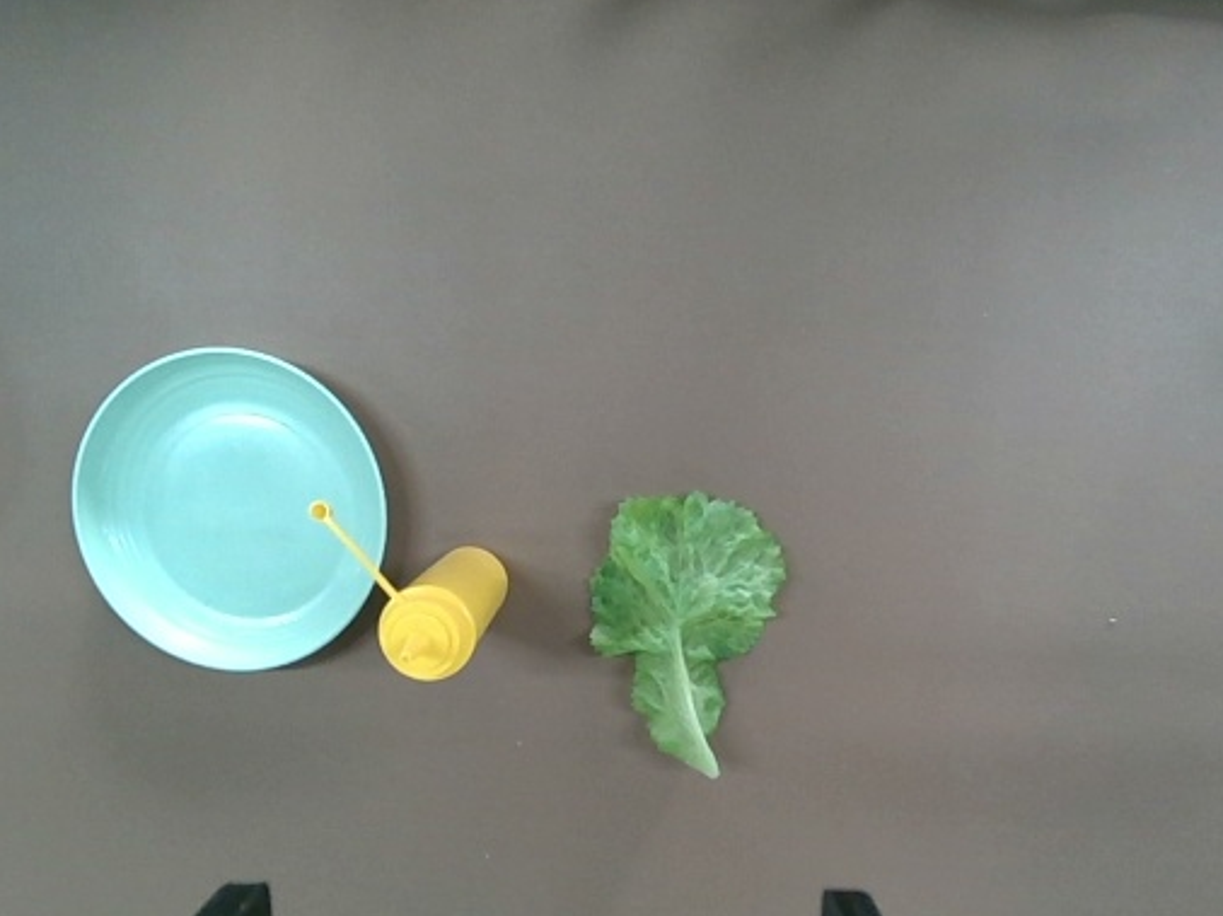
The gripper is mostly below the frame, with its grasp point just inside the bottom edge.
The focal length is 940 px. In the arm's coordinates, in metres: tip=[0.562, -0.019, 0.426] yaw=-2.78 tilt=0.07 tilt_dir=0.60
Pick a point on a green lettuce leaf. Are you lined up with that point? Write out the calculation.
Green lettuce leaf: pixel (685, 590)
Going straight down, the gripper lands at: (637, 580)
Gap right in the picture ≈ 0.029 m
Gap up in the picture ≈ -0.007 m
Picture right, in the arm's axes = (cos(yaw), sin(yaw)) = (cos(-2.78), sin(-2.78)) = (-0.935, -0.354)
Picture up, in the arm's axes = (-sin(yaw), cos(yaw)) = (0.354, -0.935)
Move = gap right × picture right + gap up × picture up = 0.029 × (-0.935, -0.354) + (-0.007) × (0.354, -0.935) = (-0.030, -0.004) m
Target = tip + move = (0.562, -0.019) + (-0.030, -0.004) = (0.532, -0.023) m
Distance to move = √((-0.030)² + (-0.004)²) = 0.030 m
Lined up (within 0.02 m)? 0.030 ≥ 0.02, so no
